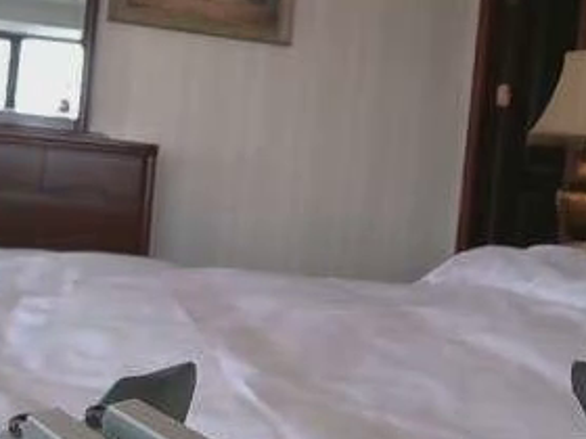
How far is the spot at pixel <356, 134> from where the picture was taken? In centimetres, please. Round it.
386
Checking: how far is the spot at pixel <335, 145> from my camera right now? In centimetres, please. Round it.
383
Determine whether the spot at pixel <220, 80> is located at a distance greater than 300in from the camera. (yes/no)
No
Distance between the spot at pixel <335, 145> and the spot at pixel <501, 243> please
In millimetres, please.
933
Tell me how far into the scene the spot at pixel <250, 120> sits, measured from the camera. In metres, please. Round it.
3.69
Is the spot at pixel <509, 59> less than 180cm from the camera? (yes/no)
No
